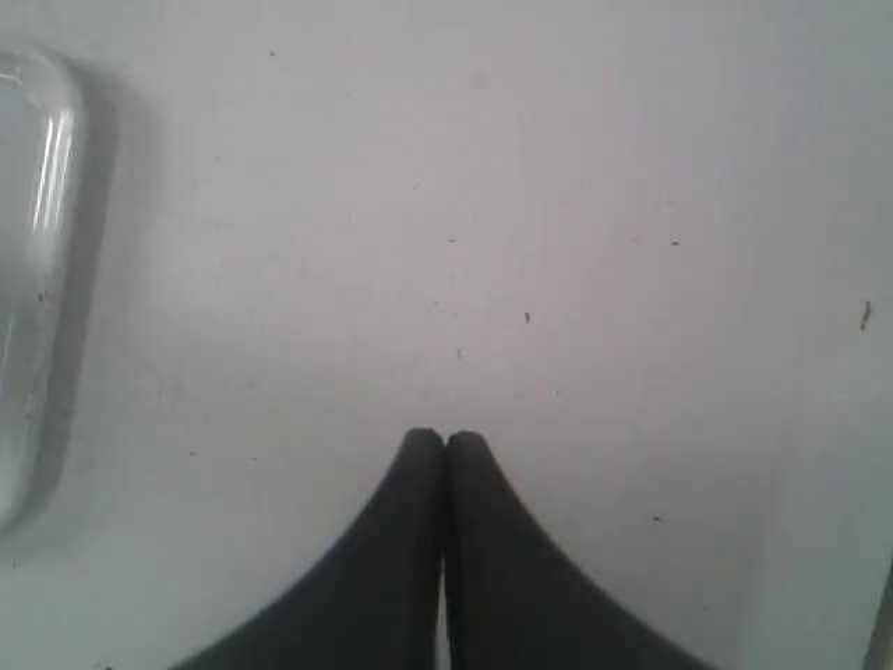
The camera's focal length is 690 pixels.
Measured sideways from the fingers, the position of the white plate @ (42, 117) is 157 mm left.
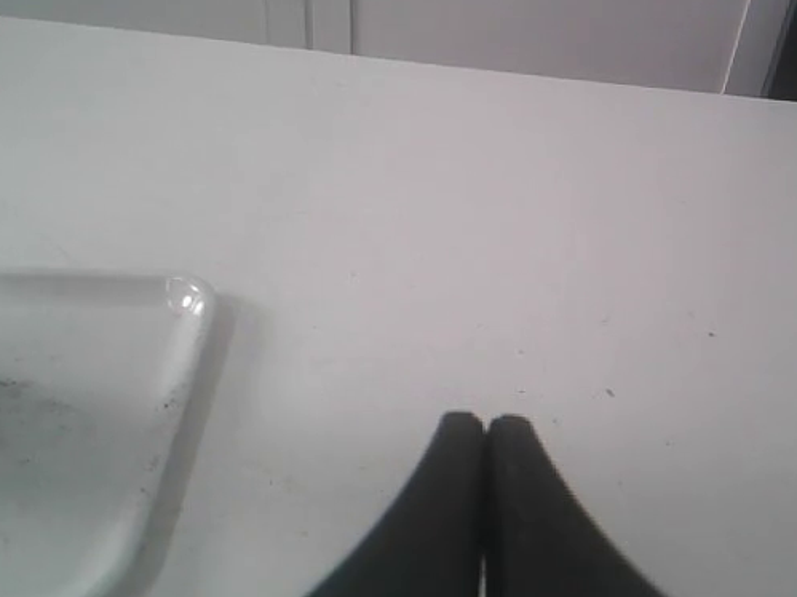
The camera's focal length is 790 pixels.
Measured sideways from the fingers, the position of the white plate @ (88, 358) is 179 mm left.
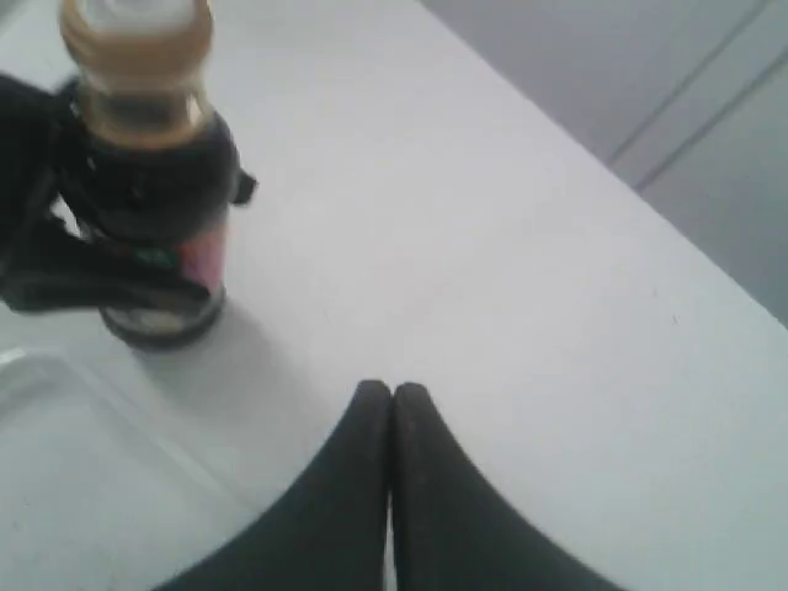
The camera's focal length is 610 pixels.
Measured sideways from the fingers, the position of the bottle is 76 mm left.
